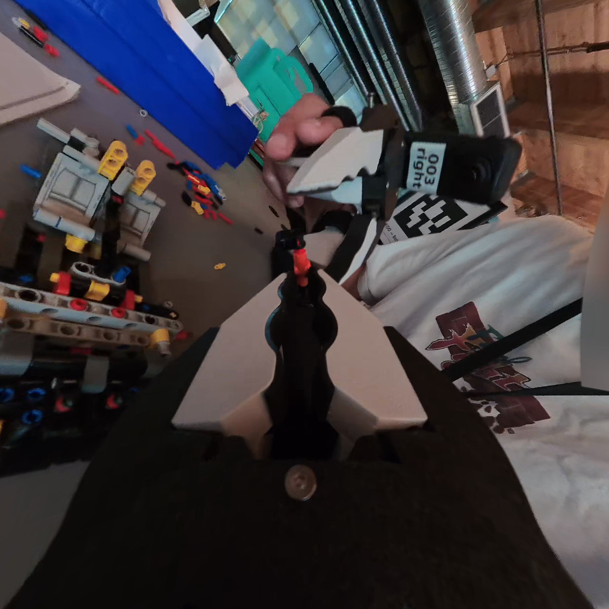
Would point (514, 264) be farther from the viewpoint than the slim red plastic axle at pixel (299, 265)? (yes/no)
yes
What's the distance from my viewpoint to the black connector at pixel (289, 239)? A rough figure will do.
approximately 13 centimetres
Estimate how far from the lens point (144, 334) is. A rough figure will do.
approximately 14 centimetres
